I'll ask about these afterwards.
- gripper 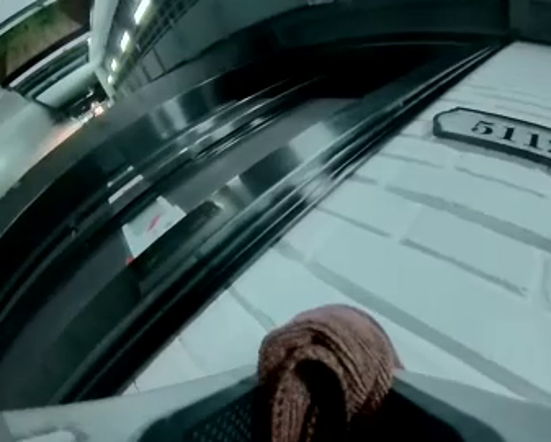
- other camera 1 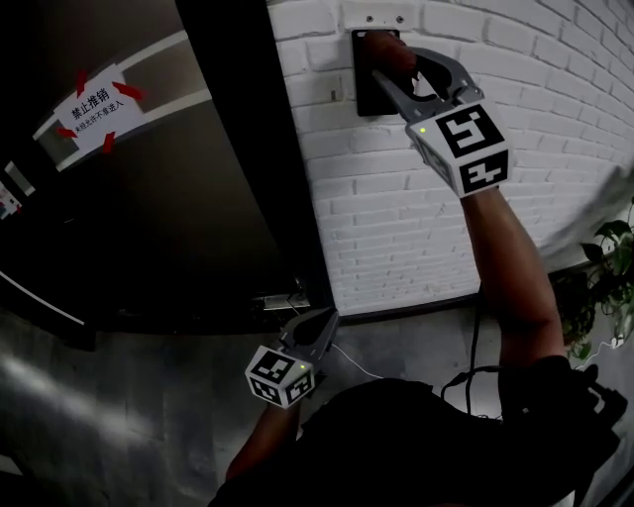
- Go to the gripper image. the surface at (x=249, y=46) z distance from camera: 2.168 m.
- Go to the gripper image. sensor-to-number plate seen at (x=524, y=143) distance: 0.220 m.
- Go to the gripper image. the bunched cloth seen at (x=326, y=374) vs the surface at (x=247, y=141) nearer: The bunched cloth seen at (x=326, y=374).
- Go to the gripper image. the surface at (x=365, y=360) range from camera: 0.065 m.
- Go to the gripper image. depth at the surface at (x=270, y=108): 1.200 m.
